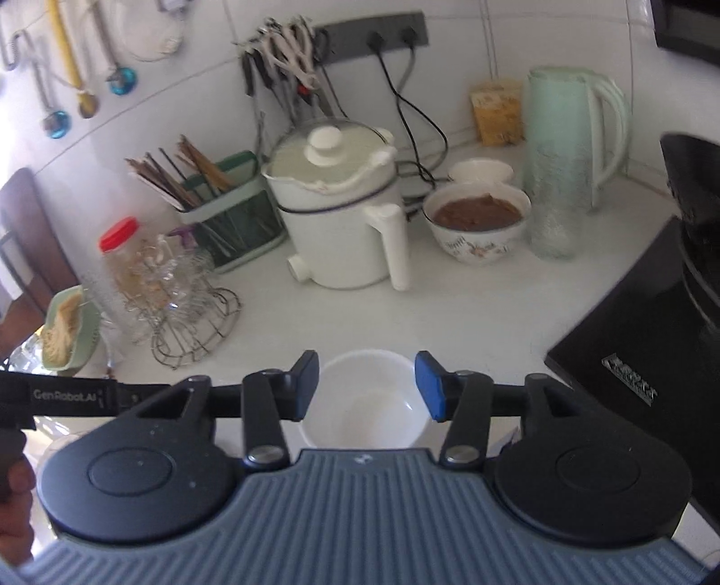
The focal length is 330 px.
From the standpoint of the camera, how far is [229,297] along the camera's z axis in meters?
0.514

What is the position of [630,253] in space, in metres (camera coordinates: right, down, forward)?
(0.408, -0.035, 0.389)

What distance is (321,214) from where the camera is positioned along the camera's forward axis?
384 mm

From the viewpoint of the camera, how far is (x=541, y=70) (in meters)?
0.405

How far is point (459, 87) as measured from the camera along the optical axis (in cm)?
72.0

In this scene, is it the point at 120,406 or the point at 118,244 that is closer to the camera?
the point at 120,406

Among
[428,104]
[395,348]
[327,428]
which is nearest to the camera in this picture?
[327,428]

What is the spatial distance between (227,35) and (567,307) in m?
0.704

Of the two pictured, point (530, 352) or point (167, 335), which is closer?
point (530, 352)

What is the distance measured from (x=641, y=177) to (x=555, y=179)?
399 millimetres

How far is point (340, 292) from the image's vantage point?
468 mm

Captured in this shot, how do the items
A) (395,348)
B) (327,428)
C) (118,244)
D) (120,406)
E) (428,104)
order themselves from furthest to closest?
(428,104) → (118,244) → (395,348) → (327,428) → (120,406)

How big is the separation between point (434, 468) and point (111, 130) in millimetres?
688

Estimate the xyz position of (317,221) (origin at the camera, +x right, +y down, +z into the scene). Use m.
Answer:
(-0.056, -0.065, 0.391)

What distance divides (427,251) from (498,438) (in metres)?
0.302

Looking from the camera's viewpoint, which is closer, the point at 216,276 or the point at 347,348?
the point at 347,348

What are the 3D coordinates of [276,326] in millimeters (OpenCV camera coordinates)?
(-121, 69, 442)

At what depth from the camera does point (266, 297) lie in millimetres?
496

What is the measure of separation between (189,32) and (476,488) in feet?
2.275

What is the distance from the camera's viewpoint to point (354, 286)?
1.512 ft

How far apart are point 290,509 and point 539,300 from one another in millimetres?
403

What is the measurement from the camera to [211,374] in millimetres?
392

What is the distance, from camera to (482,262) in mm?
431
